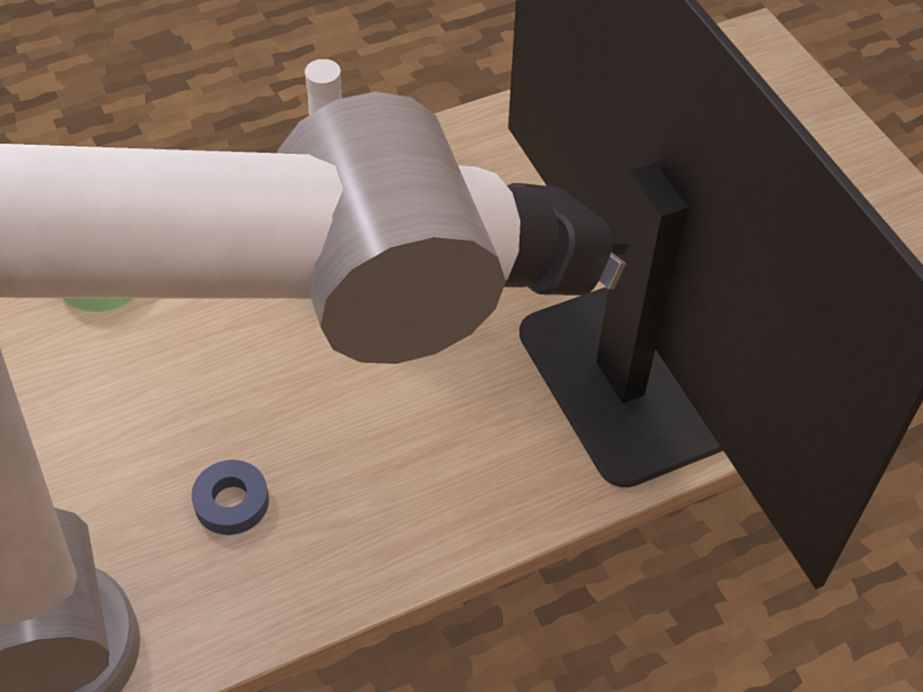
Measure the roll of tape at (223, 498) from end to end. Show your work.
Physical span: about 6.7 cm
Edge pixels: (194, 506), (266, 488)
Span in the image = sqrt((266 - 194)^2 + (506 - 488)^2) = 74 px
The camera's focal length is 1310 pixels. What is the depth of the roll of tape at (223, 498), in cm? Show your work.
Distance from the camera = focal length * physical span / span in the image = 1310 * 6.7 / 74 = 118.6 cm
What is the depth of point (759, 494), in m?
1.116
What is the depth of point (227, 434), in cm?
125.4
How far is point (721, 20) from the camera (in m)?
2.717
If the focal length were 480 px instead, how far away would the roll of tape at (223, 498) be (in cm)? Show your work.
Distance from the camera = focal length * physical span / span in the image = 480 * 6.7 / 74 = 43.5 cm
